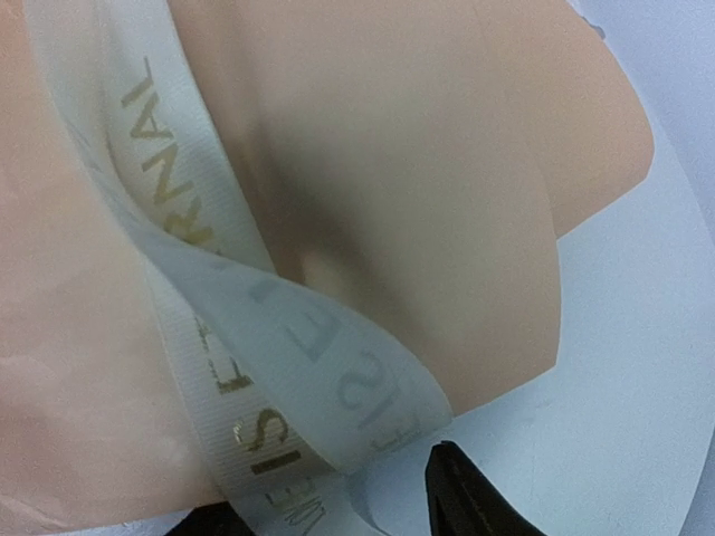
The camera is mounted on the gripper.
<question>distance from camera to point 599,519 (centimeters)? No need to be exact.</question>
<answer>It's about 15cm away.</answer>
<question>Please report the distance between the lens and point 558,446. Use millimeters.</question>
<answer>Roughly 144mm.</answer>
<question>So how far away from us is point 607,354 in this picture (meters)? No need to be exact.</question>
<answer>The camera is 0.17m from point 607,354.</answer>
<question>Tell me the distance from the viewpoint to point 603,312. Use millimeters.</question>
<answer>Close to 175mm.</answer>
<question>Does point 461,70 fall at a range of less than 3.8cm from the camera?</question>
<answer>No</answer>
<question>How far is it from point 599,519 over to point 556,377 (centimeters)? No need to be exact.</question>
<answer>My estimate is 10cm.</answer>
